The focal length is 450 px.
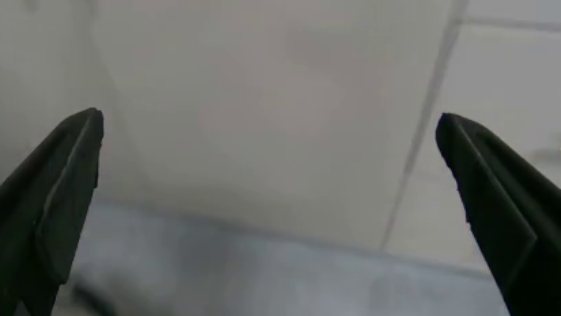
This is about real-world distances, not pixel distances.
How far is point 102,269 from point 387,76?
66.0cm

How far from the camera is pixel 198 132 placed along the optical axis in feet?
1.787

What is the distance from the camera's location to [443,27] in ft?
1.217

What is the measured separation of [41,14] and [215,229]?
0.533 metres

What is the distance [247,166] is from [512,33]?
1.079 feet

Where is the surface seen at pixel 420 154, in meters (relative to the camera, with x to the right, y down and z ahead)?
(0.147, -0.004, 0.492)

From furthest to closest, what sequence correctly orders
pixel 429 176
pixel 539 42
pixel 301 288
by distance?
pixel 301 288
pixel 429 176
pixel 539 42

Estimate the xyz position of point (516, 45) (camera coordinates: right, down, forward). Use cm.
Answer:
(18.8, -9.1, 37.2)

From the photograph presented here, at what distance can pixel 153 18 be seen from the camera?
41.9cm

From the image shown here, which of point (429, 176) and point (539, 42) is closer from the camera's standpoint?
point (539, 42)

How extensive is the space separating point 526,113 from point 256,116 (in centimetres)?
26.0

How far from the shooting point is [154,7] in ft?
1.341

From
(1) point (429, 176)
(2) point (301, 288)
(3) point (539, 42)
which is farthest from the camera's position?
(2) point (301, 288)

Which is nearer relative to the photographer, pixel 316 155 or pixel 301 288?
pixel 316 155

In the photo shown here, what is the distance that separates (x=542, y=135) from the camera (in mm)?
438

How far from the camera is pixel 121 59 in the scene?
472mm

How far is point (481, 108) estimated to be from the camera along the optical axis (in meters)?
0.428

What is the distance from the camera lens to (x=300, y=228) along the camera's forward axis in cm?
66.7

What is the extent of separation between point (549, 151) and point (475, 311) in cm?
36.3

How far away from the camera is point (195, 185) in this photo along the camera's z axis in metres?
0.639

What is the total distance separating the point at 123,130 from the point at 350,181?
29.9cm

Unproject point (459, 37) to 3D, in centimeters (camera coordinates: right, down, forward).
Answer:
(14.5, -9.9, 37.5)

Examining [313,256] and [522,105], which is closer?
[522,105]
